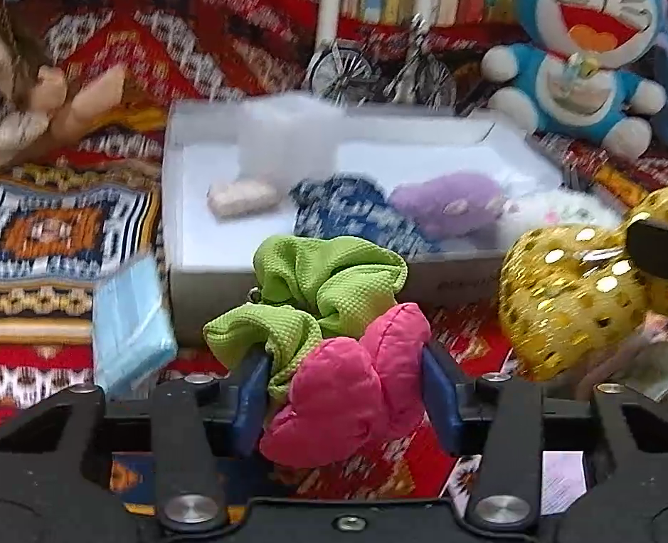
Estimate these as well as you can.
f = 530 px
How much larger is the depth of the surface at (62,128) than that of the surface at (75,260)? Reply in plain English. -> 6.5 centimetres farther.
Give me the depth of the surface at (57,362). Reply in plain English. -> I'd estimate 21.3 centimetres.
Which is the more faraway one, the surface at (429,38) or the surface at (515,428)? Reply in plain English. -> I think the surface at (429,38).
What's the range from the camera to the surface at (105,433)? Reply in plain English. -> 9.0 centimetres from the camera.
